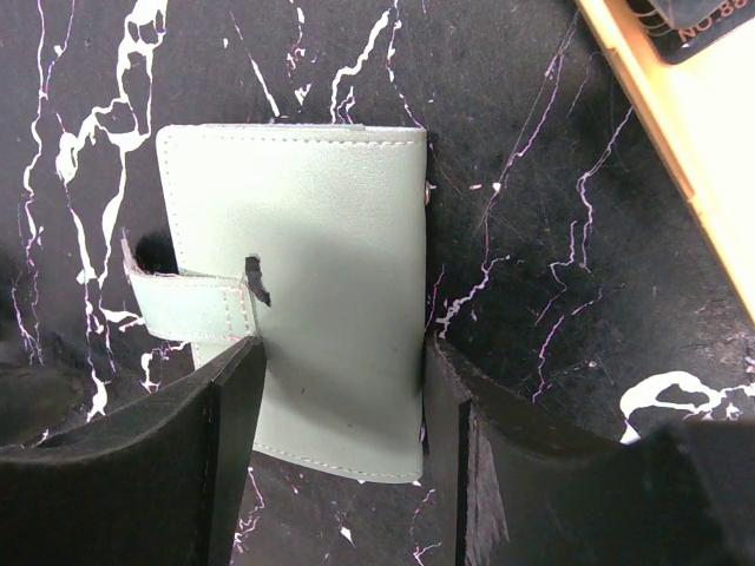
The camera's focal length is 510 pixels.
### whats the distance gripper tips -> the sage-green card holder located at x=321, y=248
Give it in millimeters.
32 millimeters

